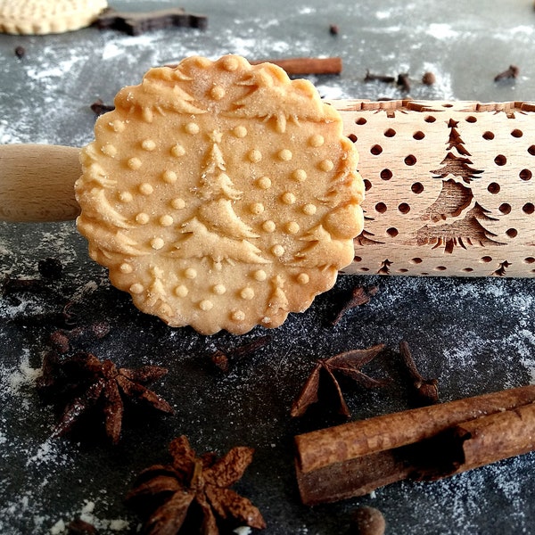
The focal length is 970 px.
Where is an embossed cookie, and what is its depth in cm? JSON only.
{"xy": [220, 194], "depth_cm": 23.0}
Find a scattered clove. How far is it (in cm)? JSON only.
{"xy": [417, 380], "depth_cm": 23.6}
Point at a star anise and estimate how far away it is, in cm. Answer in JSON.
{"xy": [97, 389], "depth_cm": 22.8}
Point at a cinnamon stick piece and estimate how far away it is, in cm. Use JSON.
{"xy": [307, 65], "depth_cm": 35.1}
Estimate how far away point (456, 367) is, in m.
0.243
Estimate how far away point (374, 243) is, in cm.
24.7
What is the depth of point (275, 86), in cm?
22.5
